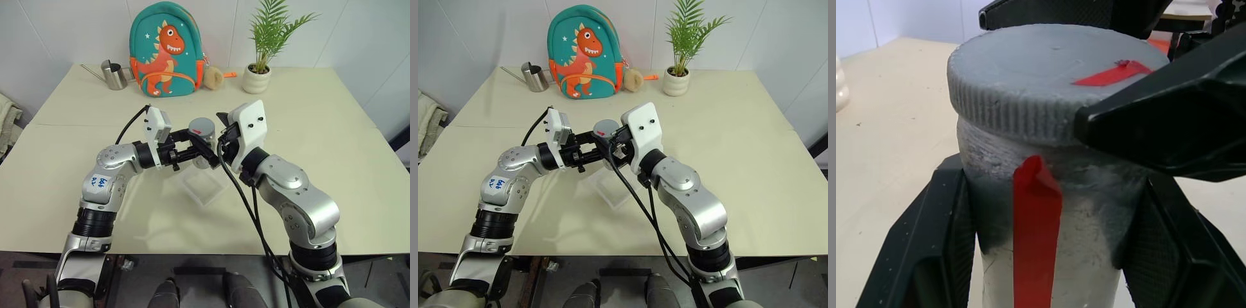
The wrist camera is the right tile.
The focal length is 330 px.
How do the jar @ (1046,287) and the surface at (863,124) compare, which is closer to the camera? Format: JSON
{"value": "jar @ (1046,287)"}
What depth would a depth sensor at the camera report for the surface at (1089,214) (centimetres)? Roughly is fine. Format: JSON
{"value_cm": 7}
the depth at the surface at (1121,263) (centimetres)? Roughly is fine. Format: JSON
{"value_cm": 8}
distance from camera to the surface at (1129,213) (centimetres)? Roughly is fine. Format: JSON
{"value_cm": 7}
